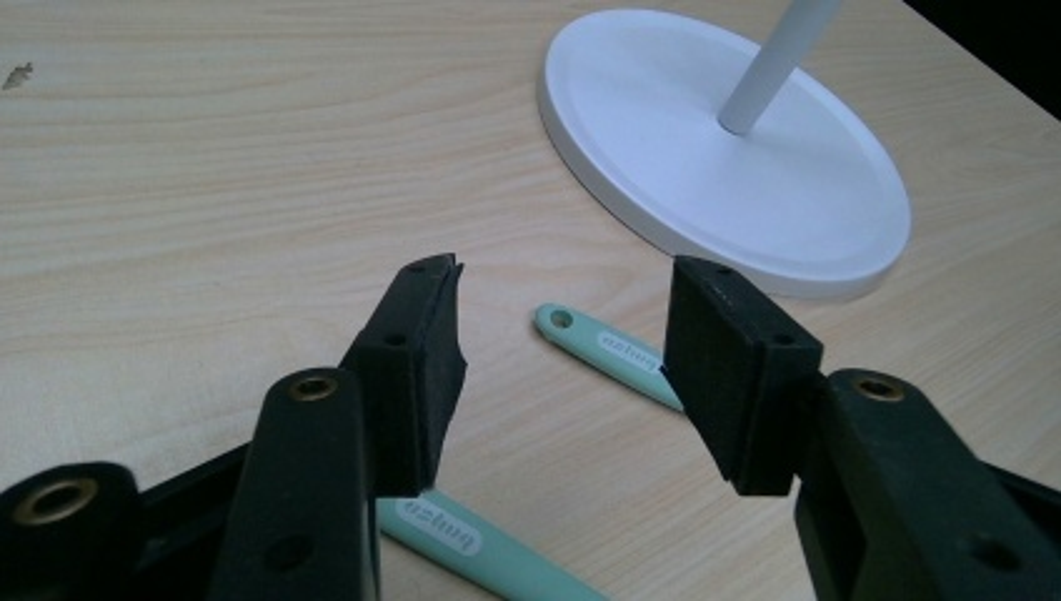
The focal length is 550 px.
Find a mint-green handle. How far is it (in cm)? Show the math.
Location: (601, 344)
Opposite edges: (604, 369), (623, 334)
Size in pixels = √((623 - 604)² + (369 - 334)²) = 40 px
Real size ≈ 1.4 cm
Distance from the camera = focal length · real size / size in pixels = 550 · 1.4 / 40 = 19.2 cm
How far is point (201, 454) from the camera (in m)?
0.142
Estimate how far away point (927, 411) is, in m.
0.068
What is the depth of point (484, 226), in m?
0.214
